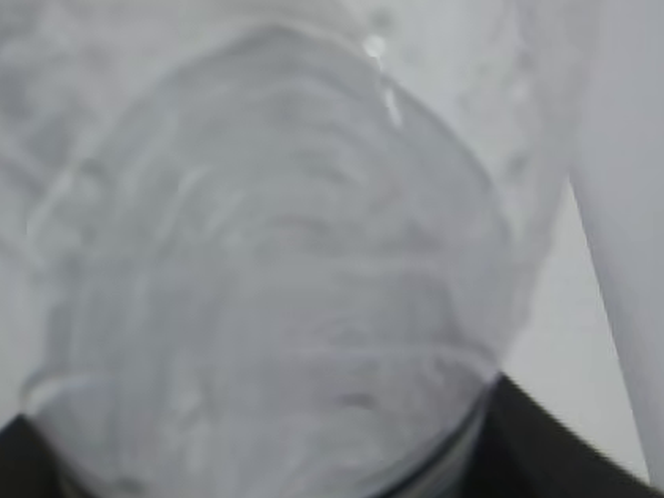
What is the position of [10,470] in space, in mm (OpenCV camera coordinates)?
(-32, 22, 78)

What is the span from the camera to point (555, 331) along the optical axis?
0.397 m

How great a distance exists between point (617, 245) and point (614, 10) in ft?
0.412

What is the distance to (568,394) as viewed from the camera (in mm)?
386

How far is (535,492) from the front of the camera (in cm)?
7.6

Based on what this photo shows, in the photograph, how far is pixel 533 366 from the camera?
1.234ft

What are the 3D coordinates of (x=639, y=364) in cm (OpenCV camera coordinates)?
(15.4, 5.8, 40.8)

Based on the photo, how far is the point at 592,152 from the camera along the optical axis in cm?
43.0

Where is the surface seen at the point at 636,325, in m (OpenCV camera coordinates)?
(0.154, 0.038, 0.410)

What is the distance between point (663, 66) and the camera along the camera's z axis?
1.315 ft

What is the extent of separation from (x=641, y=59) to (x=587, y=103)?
36mm

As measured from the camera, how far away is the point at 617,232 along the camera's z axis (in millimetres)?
418

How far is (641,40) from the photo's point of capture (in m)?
0.410

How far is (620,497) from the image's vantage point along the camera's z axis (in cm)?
7.5

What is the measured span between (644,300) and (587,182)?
0.070 m
